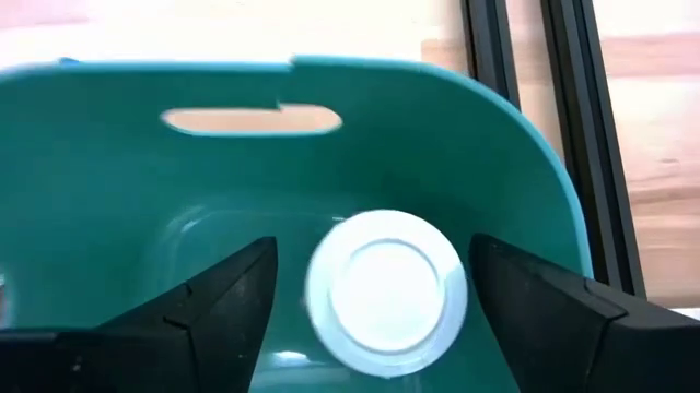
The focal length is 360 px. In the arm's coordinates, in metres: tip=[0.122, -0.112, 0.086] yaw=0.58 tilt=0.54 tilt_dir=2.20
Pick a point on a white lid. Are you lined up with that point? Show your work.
White lid: at (411, 260)
Spot straight below the gripper: (383, 255)
Gap right in the image ≈ 0.007 m
Gap up in the image ≈ -0.001 m
Image right, in the arm's axes = (cos(yaw), sin(yaw)) = (cos(0.58), sin(0.58)) = (0.836, 0.548)
Image up, in the arm's axes = (-sin(yaw), cos(yaw)) = (-0.548, 0.836)
Move = gap right × image right + gap up × image up = 0.007 × (0.836, 0.548) + (-0.001) × (-0.548, 0.836) = (0.006, 0.003) m
Goal = tip + move = (0.122, -0.112) + (0.006, 0.003) = (0.128, -0.109) m
Length of the move = √(0.006² + 0.003²) = 0.007 m
Lined up (within 0.02 m)? 0.007 < 0.02, so yes
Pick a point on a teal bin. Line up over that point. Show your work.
Teal bin: at (137, 198)
Spot straight below the gripper: (383, 255)
Gap right in the image ≈ -0.112 m
Gap up in the image ≈ 0.027 m
Image right, in the arm's axes = (cos(yaw), sin(yaw)) = (cos(0.58), sin(0.58)) = (0.836, 0.548)
Image up, in the arm's axes = (-sin(yaw), cos(yaw)) = (-0.548, 0.836)
Move = gap right × image right + gap up × image up = -0.112 × (0.836, 0.548) + 0.027 × (-0.548, 0.836) = (-0.108, -0.039) m
Goal = tip + move = (0.122, -0.112) + (-0.108, -0.039) = (0.014, -0.151) m
Length of the move = √((-0.108)² + (-0.039)²) = 0.115 m
Lined up before moving (within 0.02 m)? 0.115 ≥ 0.02, so no
